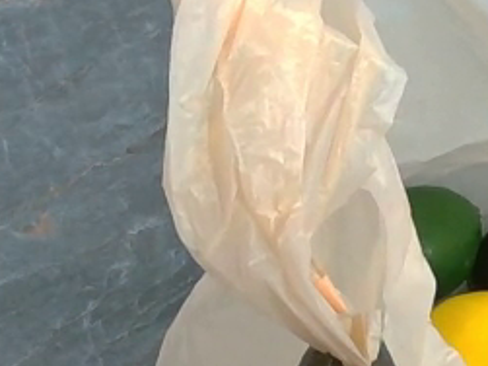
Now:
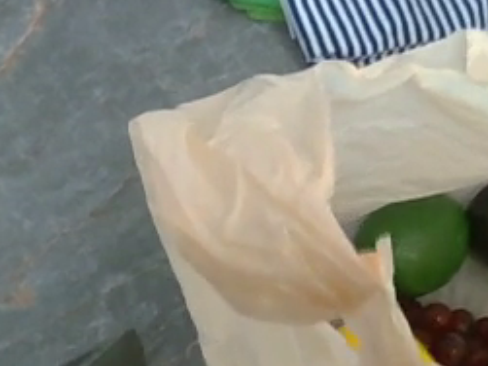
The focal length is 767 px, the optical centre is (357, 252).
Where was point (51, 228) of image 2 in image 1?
[83, 160]
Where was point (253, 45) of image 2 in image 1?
out of view
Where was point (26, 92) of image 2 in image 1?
[74, 17]
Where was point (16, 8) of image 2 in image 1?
out of view
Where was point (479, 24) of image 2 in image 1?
out of view
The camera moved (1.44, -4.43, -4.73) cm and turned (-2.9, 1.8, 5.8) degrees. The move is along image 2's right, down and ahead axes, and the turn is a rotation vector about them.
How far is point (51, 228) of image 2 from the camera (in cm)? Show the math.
Match in image 1: (83, 160)
Lens distortion: small
With the camera's turn undone = (83, 160) rotated by (2.9, -1.8, -5.8) degrees = (44, 149)
Shift in y = 149 - 228 = -79 px
Pixels from centre = 149 - 252 = -103 px
Depth = (focal length * move down - pixels from centre * move ahead) / shift = (767 * (-4.43) - (-103) * (-4.73)) / (-79) = (-3397.81 - 487.19) / (-79) = -3885 / (-79) = 49.2 cm
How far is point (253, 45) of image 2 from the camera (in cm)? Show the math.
Match in image 1: out of view, so can't triangulate
Depth ~ 56.0 cm
